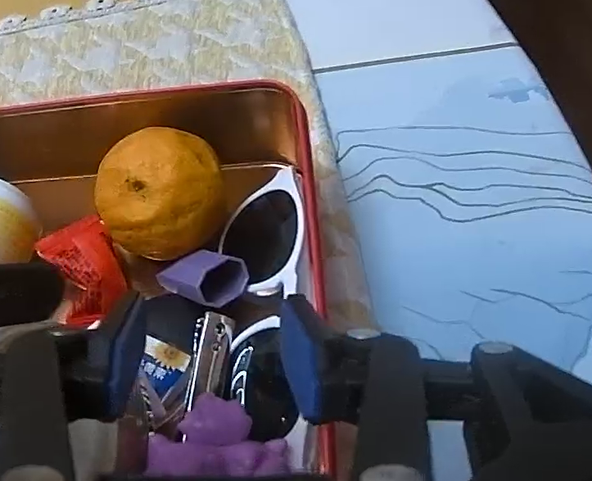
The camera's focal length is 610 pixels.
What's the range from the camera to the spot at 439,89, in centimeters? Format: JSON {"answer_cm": 32.2}
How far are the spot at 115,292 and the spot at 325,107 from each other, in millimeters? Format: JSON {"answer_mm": 152}
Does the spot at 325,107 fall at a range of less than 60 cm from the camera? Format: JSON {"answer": true}
